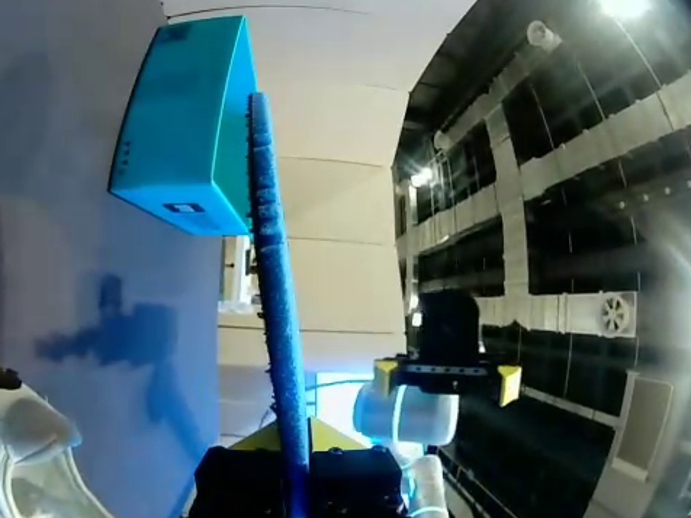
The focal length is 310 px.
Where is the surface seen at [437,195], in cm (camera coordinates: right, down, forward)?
(197.4, -138.2, 626.2)

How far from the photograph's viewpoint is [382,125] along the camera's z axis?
8.449 ft

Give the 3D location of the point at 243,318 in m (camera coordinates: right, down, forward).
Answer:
(-0.755, 0.435, 2.152)

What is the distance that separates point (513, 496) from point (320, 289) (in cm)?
471.2

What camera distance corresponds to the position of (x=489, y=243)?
487.5cm

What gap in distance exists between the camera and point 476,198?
513.2 centimetres

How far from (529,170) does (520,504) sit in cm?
514.3

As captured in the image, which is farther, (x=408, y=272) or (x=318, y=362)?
(x=408, y=272)

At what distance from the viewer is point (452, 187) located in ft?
19.046

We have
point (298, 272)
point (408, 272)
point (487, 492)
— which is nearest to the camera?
point (298, 272)

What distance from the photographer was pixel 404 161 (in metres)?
6.882

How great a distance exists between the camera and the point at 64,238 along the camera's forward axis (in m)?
0.210

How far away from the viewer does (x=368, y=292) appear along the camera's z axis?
2.439 metres

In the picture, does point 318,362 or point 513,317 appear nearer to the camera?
point 318,362

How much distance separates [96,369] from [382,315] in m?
2.208

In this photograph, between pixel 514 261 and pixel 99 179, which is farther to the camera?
pixel 514 261

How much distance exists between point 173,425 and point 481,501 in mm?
5981

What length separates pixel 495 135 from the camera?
4.554 m

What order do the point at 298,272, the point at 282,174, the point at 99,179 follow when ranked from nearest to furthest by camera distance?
the point at 99,179
the point at 298,272
the point at 282,174

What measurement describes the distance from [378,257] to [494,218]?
3.221 meters

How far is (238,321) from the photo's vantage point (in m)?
2.140

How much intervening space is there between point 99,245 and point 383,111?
2570mm

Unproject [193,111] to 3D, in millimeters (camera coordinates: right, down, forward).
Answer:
(-175, -189, 312)
